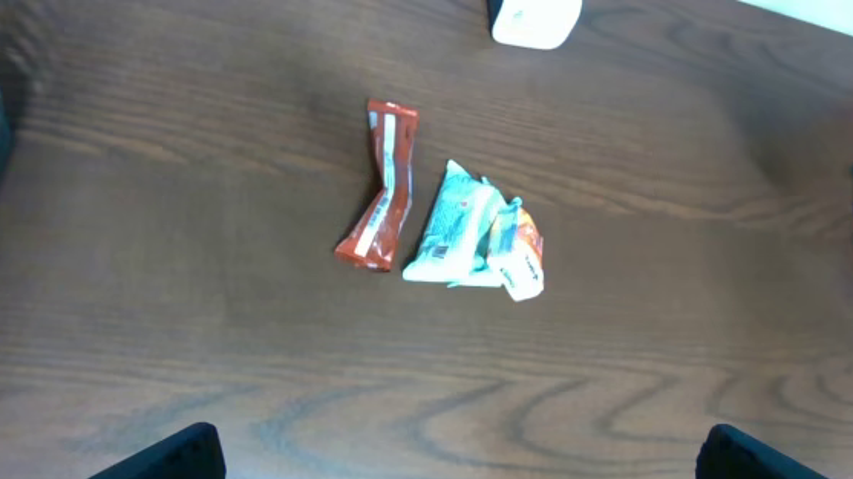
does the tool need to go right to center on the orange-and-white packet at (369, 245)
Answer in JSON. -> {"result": false}
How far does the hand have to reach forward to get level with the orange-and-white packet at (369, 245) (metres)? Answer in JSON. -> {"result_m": 0.322}
